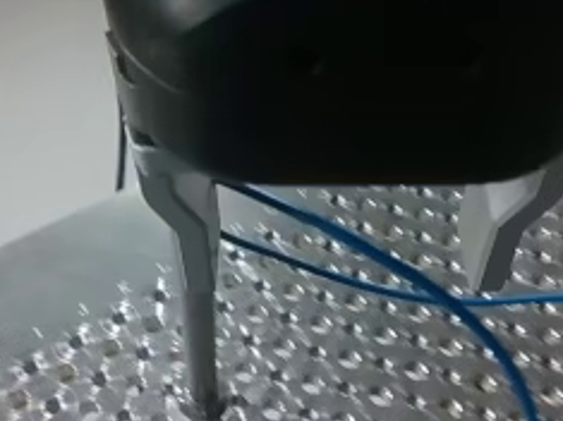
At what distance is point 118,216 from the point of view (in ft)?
1.127

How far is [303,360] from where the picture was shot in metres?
0.302

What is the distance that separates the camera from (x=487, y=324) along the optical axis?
1.047 feet

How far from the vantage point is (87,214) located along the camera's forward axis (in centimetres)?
34.2

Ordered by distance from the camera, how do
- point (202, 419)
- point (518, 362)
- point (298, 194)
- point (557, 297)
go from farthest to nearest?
point (298, 194), point (557, 297), point (518, 362), point (202, 419)

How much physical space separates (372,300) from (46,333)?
0.141m

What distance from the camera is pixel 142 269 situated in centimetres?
32.6

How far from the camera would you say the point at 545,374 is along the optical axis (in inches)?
12.01

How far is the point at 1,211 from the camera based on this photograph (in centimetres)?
34.3

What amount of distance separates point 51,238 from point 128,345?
6.7 cm

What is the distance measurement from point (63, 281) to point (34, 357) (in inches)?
1.48

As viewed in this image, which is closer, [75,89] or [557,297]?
[557,297]

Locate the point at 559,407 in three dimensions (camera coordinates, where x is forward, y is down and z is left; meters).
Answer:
(0.296, 0.081, -0.114)

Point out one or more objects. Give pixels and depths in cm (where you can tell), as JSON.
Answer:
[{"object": "cable", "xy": [442, 300]}, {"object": "post", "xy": [197, 345], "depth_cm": 24.6}]

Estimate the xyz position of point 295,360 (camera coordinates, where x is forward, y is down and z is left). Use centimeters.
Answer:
(30.2, 6.3, -0.6)

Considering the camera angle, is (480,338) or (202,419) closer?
(202,419)

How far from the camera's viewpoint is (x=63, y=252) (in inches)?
12.94

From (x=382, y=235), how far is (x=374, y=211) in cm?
1.5
